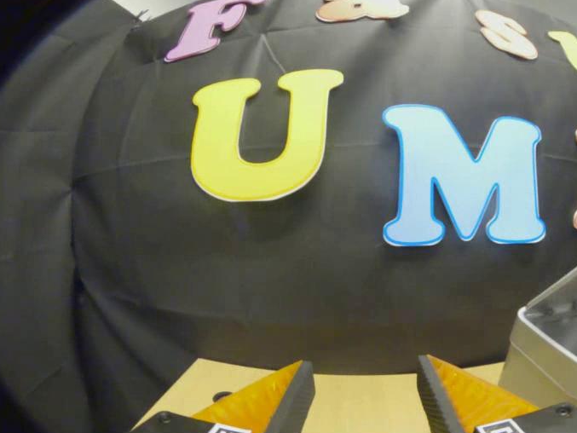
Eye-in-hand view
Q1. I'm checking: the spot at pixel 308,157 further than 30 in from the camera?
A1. no

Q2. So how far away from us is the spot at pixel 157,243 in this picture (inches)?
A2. 24.5 in.

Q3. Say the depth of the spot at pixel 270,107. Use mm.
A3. It's about 558 mm away.

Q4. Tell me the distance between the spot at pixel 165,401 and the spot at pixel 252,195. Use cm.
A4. Around 56.2 cm.

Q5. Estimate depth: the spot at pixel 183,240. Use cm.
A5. 60.4 cm or so.

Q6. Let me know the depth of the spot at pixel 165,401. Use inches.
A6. About 17.2 in from the camera.

